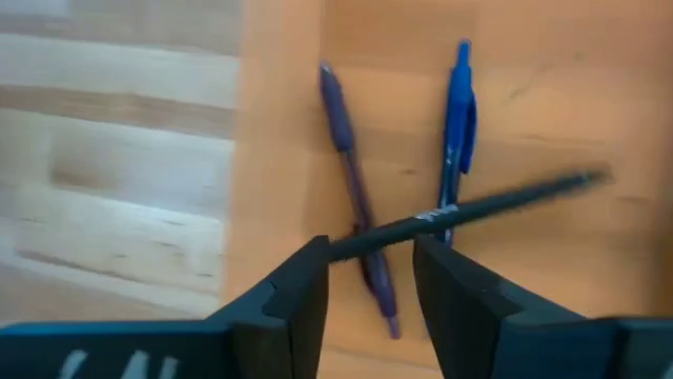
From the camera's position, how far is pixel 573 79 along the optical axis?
158 millimetres

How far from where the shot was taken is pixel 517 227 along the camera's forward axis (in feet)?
0.546

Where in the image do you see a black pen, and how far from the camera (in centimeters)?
[462,214], 16.2 centimeters

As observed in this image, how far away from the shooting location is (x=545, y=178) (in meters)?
0.163

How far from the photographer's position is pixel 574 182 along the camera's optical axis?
6.32 inches

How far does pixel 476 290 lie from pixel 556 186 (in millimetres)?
120

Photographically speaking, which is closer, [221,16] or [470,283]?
[470,283]

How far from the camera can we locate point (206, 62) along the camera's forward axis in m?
0.186

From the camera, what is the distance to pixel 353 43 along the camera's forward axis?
0.172 meters

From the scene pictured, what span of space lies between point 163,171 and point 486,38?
18.5 cm

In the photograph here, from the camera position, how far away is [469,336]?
2.76 inches

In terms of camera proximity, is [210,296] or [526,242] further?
[210,296]

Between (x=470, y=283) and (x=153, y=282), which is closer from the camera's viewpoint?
(x=470, y=283)

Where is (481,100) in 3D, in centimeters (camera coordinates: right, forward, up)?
(6.6, 16.5, 4.4)

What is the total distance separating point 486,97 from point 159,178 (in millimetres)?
181

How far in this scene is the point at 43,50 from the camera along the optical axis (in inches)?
7.88

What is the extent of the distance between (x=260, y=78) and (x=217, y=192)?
66 mm

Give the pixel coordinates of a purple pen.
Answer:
(355, 197)

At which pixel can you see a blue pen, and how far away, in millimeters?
[455, 119], 158 millimeters

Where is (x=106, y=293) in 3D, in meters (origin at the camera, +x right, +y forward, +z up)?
(-0.144, 0.204, -0.062)
